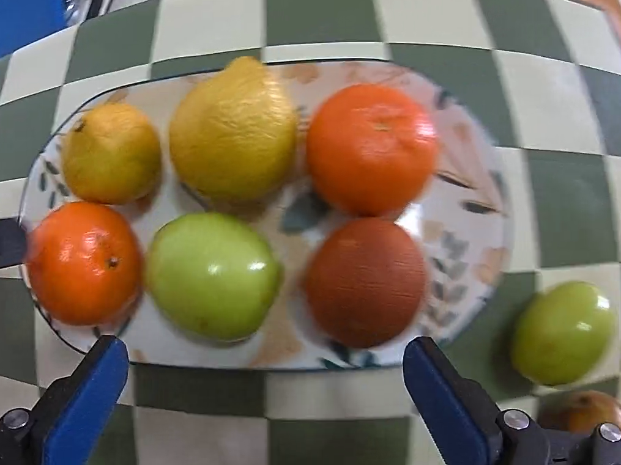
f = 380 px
> Does the width of the larger lemon at pixel (234, 129) fall short of 11 cm?
A: Yes
B: No
A
> The larger lemon at pixel (234, 129) stays where it is. Does the smaller lemon at pixel (112, 151) need to be moved left or right to reach it?
A: right
B: left
A
> With the smaller lemon at pixel (112, 151) as reference, choose right or left: where is the green fruit at pixel (213, 275) in the image?
A: right
B: left
A
> Quick one: in the image, is the smaller lemon at pixel (112, 151) down or up from the green fruit at pixel (213, 275)?
A: up
B: down
A
